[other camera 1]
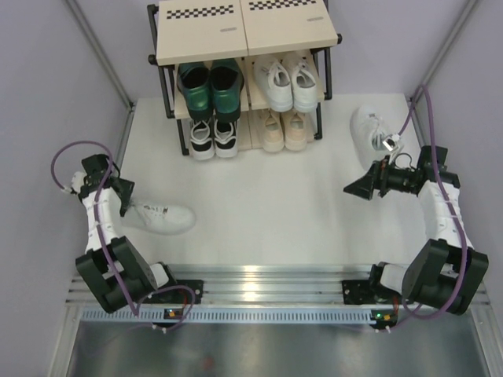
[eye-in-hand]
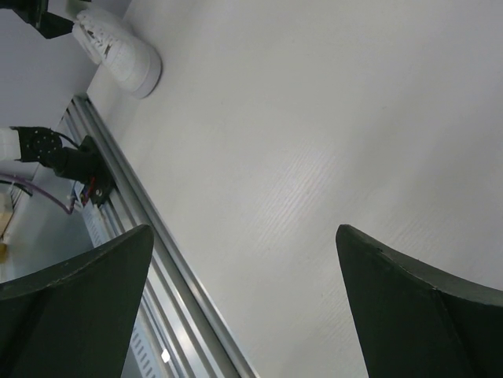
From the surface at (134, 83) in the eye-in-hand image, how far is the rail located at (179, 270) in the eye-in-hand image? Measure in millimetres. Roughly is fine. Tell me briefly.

About 348 mm, straight-line.

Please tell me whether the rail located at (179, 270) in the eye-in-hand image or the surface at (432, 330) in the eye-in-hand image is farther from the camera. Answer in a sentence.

The more distant is the rail located at (179, 270) in the eye-in-hand image.

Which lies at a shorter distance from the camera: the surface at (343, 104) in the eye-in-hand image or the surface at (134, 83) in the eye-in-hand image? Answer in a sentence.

The surface at (343, 104) in the eye-in-hand image is nearer the lens.

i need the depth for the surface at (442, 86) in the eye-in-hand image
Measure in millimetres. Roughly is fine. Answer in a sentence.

It's about 266 mm away.

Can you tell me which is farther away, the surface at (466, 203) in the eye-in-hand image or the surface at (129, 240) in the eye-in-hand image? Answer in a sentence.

The more distant is the surface at (466, 203) in the eye-in-hand image.

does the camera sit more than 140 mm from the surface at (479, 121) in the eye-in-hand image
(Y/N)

Y

